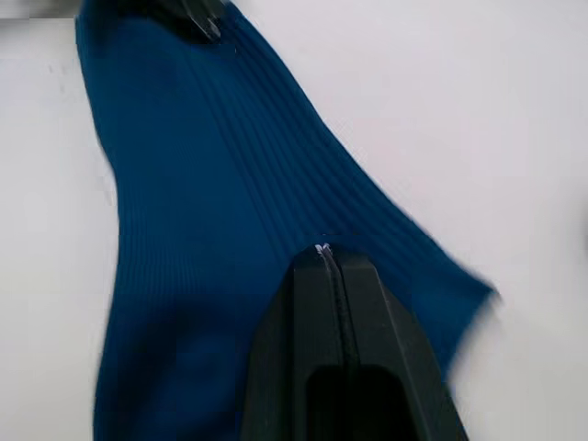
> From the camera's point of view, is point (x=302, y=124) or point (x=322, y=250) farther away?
Between point (x=322, y=250) and point (x=302, y=124), the one lying at greater depth is point (x=302, y=124).
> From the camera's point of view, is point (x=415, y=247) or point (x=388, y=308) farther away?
Between point (x=388, y=308) and point (x=415, y=247), the one lying at greater depth is point (x=415, y=247).
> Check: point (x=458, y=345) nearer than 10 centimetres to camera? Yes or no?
yes
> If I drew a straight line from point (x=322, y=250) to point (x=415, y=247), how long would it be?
The real-world distance between point (x=322, y=250) and point (x=415, y=247) is approximately 2.6 centimetres.
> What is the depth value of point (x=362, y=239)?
The camera's distance to point (x=362, y=239) comes out to 9.8 centimetres.
